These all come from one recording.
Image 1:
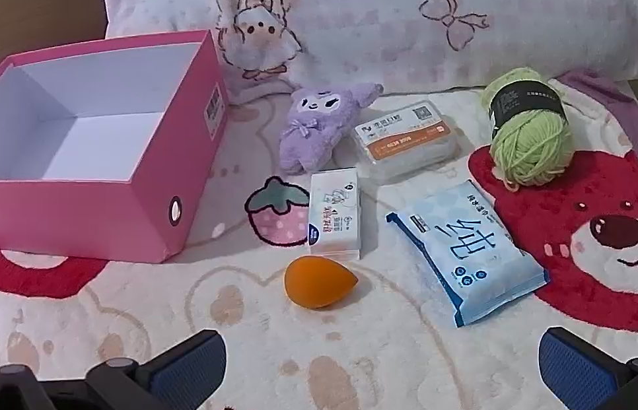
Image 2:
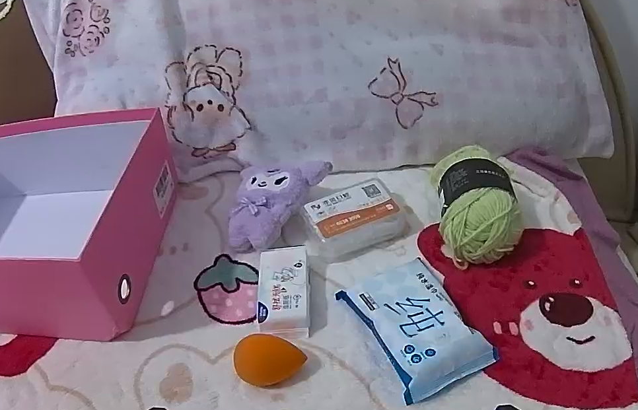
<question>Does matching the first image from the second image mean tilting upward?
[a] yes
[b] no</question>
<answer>b</answer>
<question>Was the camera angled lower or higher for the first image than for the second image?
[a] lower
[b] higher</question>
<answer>a</answer>
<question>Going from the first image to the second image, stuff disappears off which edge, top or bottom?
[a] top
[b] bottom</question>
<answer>b</answer>
